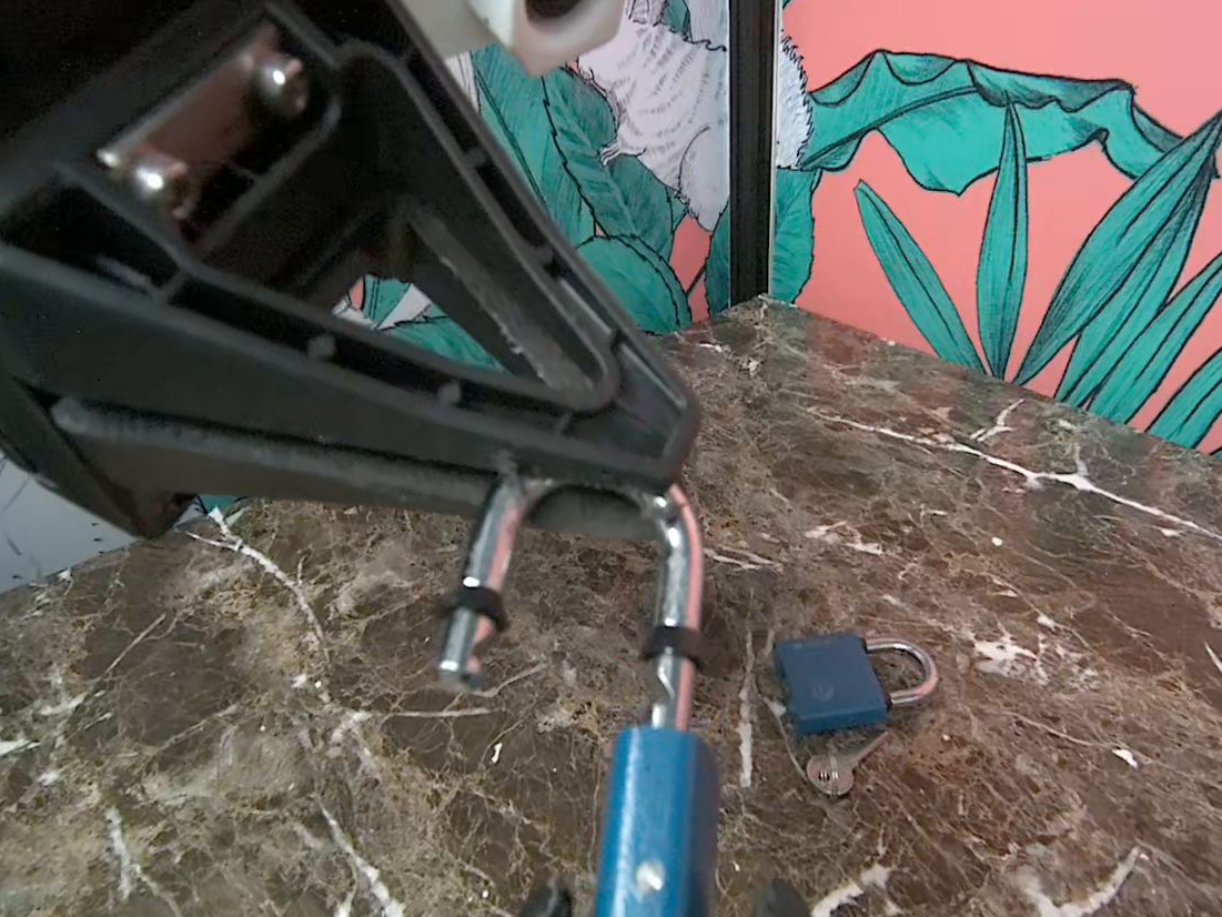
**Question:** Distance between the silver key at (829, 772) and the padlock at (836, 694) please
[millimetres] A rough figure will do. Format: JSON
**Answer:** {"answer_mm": 31}

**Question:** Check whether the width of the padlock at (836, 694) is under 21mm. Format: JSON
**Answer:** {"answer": false}

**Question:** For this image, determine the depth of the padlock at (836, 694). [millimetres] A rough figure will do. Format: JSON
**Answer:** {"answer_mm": 323}

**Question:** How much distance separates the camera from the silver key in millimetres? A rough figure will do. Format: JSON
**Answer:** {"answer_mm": 309}

